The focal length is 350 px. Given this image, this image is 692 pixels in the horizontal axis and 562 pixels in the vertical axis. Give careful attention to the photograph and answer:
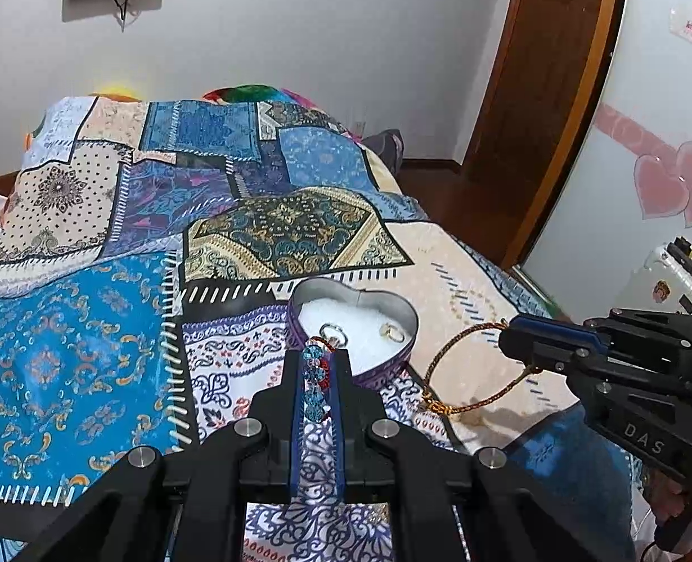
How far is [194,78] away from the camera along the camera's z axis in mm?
1160

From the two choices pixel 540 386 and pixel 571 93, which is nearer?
pixel 540 386

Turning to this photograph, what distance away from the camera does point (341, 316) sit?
264mm

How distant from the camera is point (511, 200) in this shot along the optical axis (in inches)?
73.37

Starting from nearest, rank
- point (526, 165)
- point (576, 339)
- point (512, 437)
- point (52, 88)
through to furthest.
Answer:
point (576, 339) → point (512, 437) → point (52, 88) → point (526, 165)

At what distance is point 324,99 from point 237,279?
4.997 feet

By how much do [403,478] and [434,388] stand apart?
191 mm

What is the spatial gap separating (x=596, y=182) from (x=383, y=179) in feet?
2.665

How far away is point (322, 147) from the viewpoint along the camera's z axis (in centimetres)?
72.6

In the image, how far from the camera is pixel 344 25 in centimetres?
128.6

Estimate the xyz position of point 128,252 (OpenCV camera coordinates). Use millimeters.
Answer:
(-233, -30, 320)

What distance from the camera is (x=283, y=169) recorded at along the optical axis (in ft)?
2.156

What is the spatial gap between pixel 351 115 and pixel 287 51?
0.515 meters

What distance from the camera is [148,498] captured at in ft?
0.169

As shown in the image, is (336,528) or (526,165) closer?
(336,528)

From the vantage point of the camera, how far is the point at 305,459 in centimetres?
19.3

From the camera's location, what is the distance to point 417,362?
0.271m

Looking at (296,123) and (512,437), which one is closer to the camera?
(512,437)

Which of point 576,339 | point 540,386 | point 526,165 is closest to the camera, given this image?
point 576,339

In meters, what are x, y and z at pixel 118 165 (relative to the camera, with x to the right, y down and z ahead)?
(-0.394, -0.203, 0.484)

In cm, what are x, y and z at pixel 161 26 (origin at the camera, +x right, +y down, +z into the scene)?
(-69.4, -99.2, 92.4)

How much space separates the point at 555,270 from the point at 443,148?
131.6cm

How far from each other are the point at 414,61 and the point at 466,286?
1.731 meters
